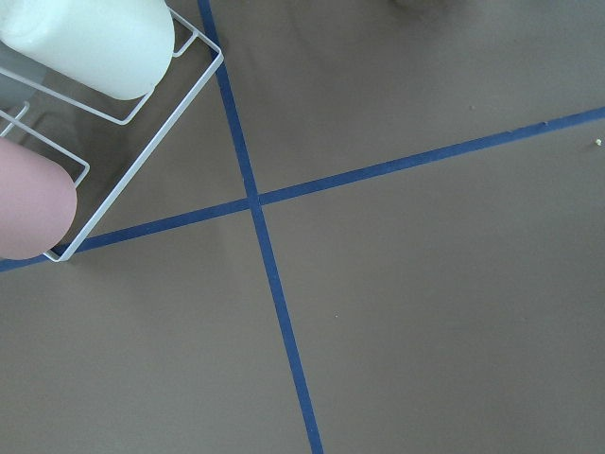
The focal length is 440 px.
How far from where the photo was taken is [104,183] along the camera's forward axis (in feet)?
1.243

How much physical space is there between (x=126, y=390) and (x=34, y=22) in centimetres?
29.1

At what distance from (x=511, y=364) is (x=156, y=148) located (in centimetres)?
36.4

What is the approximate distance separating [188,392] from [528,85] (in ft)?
1.317

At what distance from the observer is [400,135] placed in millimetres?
385

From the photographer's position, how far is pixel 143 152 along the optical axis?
1.230 feet

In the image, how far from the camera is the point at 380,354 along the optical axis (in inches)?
15.14

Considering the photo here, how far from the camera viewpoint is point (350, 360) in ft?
1.260

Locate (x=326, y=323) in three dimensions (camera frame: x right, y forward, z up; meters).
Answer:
(0.021, 0.383, -0.081)

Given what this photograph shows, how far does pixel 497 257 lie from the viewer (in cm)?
38.7

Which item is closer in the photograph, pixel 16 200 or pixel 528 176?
pixel 16 200

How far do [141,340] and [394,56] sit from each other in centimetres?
33.1

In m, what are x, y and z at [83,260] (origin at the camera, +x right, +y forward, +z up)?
(-0.189, 0.379, -0.027)

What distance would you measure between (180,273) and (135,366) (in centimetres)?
8.9

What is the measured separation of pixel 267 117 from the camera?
383mm

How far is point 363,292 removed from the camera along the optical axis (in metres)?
0.384

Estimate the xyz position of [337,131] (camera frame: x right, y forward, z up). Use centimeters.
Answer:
(3.1, 38.4, 8.5)

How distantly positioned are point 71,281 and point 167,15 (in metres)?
0.234

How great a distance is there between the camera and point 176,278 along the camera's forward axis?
0.381m

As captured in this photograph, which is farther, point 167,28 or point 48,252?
point 48,252

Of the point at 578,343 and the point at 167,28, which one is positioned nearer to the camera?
the point at 167,28
